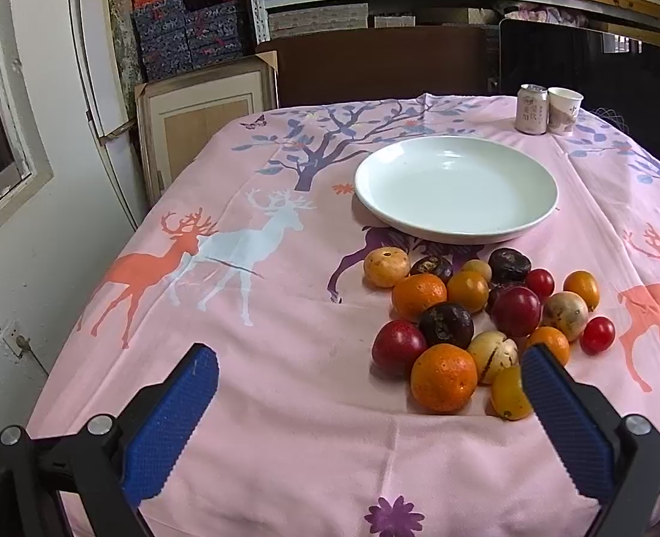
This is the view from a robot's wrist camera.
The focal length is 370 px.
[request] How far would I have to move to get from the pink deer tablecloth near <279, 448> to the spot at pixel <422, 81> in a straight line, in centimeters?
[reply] Approximately 137.4 centimeters
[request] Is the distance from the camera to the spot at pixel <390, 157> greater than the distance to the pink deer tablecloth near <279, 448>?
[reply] Yep
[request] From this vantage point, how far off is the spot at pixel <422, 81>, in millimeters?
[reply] Approximately 1252 millimeters
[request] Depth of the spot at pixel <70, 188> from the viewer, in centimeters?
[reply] Approximately 112.0 centimeters
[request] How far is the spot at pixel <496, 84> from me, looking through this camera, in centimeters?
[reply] Approximately 119.2 centimeters
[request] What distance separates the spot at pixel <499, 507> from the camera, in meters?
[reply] Approximately 0.167 meters
